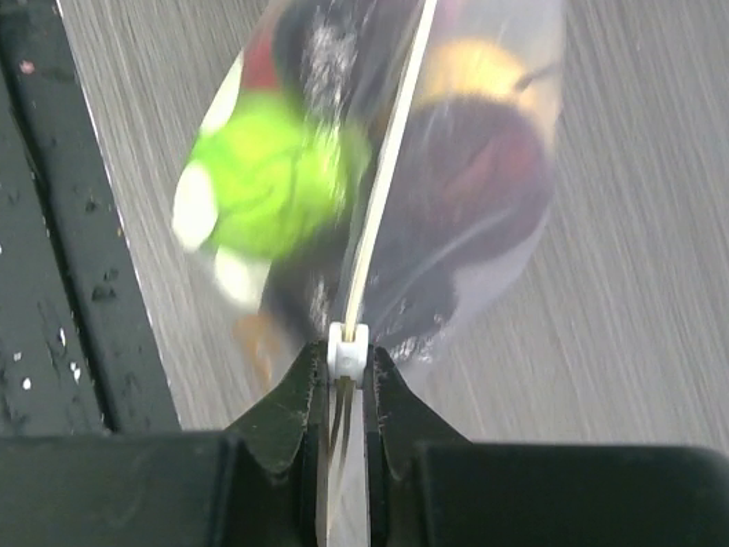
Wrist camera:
(1) distance camera pixel <54, 230>
(Unit: centimetres) Format: JSON
Solution: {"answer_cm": 34.5}
(2) What distance separates pixel <587, 88> from the camera? (Unit: centimetres) Format: JSON
Solution: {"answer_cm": 44.7}
(3) depth from camera for pixel <681, 44>
(Unit: centimetres) Format: JSON
Solution: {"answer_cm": 47.5}
(4) What depth would a depth sensor at the camera report for pixel <126, 0>? (Unit: centimetres) Format: JSON
Solution: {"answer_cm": 36.2}
